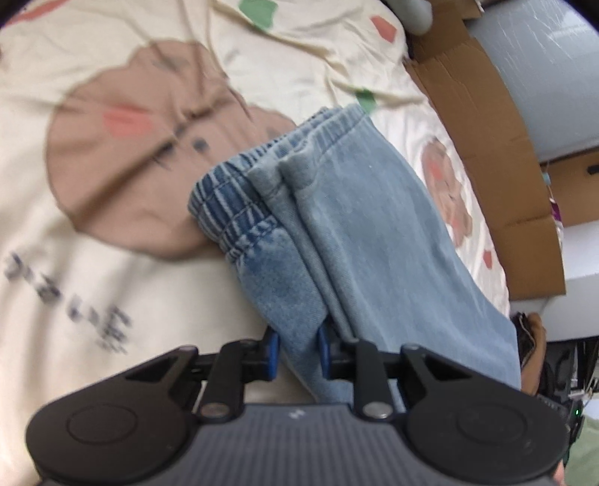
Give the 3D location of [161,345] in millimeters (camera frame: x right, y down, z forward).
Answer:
(-76, 46, 141)

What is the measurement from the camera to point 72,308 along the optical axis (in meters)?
0.111

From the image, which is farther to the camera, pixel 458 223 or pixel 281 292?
pixel 458 223

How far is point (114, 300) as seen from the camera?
0.127m

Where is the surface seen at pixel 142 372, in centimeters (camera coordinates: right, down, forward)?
(-4.9, 3.4, 7.5)

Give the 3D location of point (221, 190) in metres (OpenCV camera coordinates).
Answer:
(-0.035, -0.035, 0.125)

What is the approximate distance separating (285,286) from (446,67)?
748 mm

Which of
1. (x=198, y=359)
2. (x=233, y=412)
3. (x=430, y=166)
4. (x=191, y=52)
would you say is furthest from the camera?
(x=430, y=166)

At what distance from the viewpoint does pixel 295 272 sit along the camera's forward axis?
13.0 cm

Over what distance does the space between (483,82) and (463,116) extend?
117 millimetres

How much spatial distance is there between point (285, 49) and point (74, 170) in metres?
0.248

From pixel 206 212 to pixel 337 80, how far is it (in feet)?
0.848

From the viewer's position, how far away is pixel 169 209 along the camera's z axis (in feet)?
0.496

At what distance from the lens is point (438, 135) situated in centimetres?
44.8

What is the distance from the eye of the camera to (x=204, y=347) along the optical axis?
0.511ft

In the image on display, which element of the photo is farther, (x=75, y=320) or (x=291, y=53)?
(x=291, y=53)

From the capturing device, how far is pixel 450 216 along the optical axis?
39.2cm

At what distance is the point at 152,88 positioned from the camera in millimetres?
150

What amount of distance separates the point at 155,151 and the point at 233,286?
0.327 ft

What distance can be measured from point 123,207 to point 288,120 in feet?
0.525

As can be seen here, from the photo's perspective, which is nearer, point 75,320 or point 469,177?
point 75,320

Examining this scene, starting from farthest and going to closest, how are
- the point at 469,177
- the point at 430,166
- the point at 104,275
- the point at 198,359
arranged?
the point at 469,177 → the point at 430,166 → the point at 104,275 → the point at 198,359

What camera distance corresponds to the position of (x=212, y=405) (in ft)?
0.203
